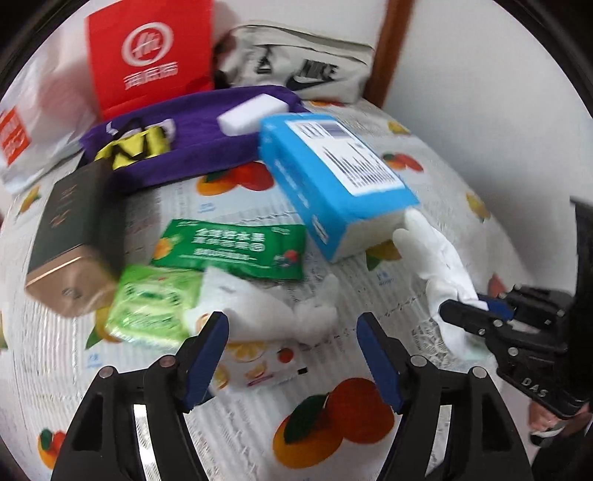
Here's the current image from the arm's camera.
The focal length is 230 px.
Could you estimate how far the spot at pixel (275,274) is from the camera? about 172 mm
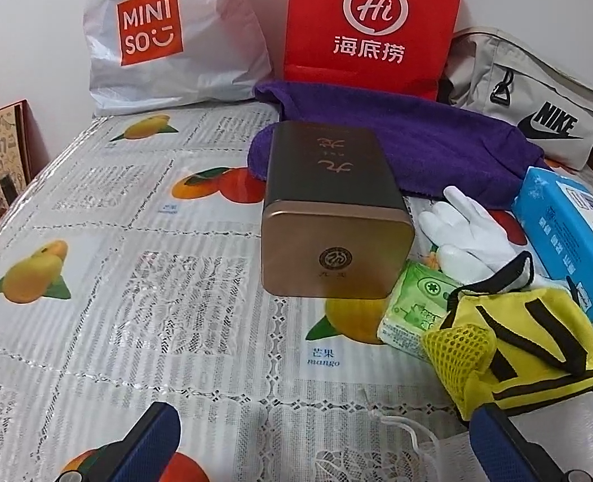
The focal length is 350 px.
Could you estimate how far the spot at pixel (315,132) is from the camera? about 241 mm
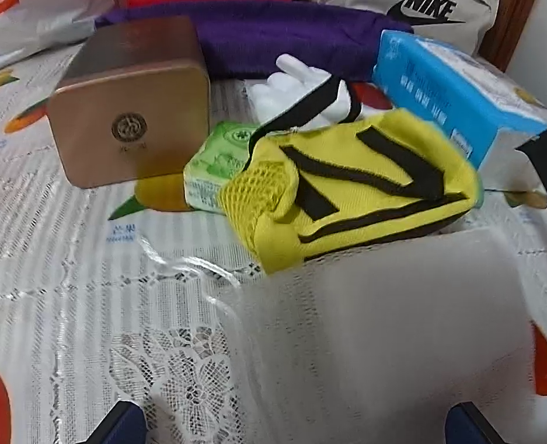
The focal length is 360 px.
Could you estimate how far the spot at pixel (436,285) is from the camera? about 103 mm
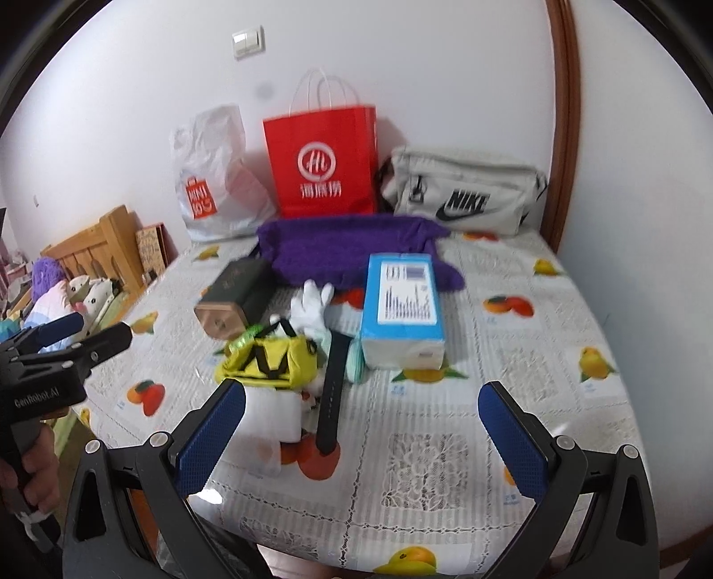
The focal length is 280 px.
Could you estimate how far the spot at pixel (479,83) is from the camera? about 458 mm
